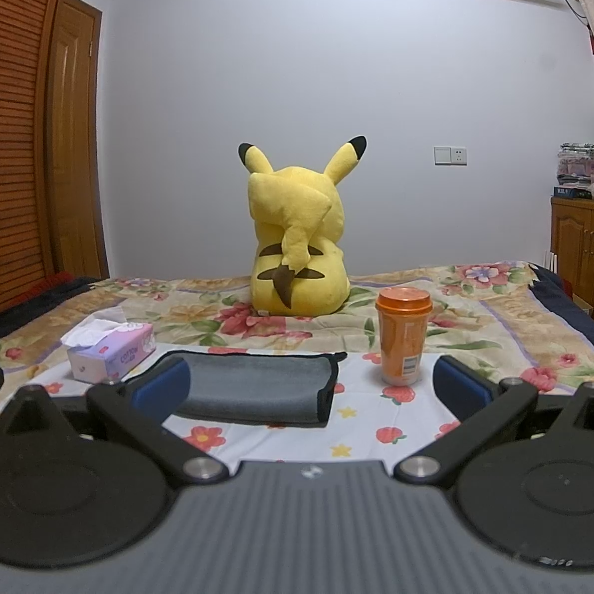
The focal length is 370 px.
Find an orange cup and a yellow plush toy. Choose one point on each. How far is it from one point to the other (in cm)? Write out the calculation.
Orange cup: pixel (404, 308), depth ≈ 48.9 cm
Yellow plush toy: pixel (299, 275), depth ≈ 84.4 cm
Offset in the image plane ≈ 16.2 cm
Depth offset = 84.4 − 48.9 = 35.5 cm
Distance = √(offset in the image plane² + depth offset²) = √(16.2² + 35.5²) = 39.0 cm
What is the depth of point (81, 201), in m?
1.76
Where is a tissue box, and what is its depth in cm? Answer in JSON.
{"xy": [124, 347], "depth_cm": 55.5}
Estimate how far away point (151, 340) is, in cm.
64.7
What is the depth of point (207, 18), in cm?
165.4
